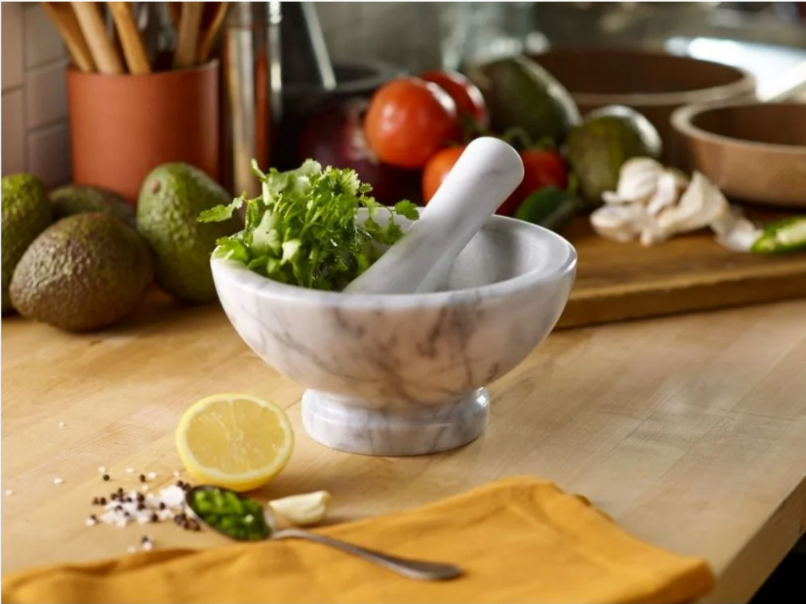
which of the terracotta utensil holder at 141,124 and the stone mortar and pestle at 414,318 does the camera see from farther away
=> terracotta utensil holder
The marble pestle at 446,221 is how far from the camera, in metres? Digits only.
=> 1.14
What's the z-distance of the wooden bowl at 644,83 from the camera, in metres? Digits only.
=> 1.88
I'd like to know which is nearer the camera: the point at 691,288 or the metal spoon at 342,545.
=> metal spoon at 342,545
Between the point at 41,340 and the point at 606,495, which is further from where the shot was taken?
=> point at 41,340
The fresh cilantro bunch at 310,227 further away than the point at 719,17? (Y/N)
=> N.
Taking depth into account, what's the distance between the fresh cilantro bunch at 310,227 and the stone mortar and pestle at 414,318, in metres? Digits only.
=> 0.08
Find the distance between the marble pestle at 446,221 and the wooden bowl at 644,83. Answer in metres. Digits only.
=> 0.77
